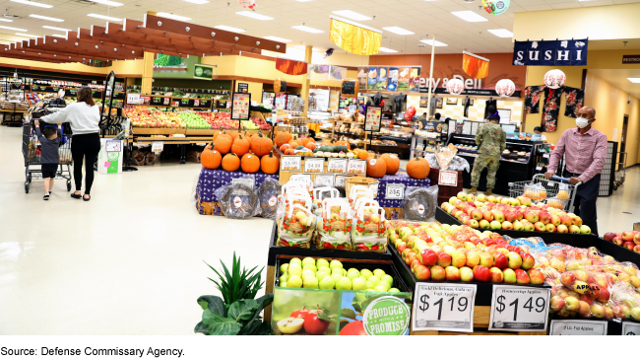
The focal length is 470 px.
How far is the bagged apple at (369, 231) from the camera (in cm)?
227.3
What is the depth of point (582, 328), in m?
1.97
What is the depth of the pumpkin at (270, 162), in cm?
592.6
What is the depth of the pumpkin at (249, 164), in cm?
586.7
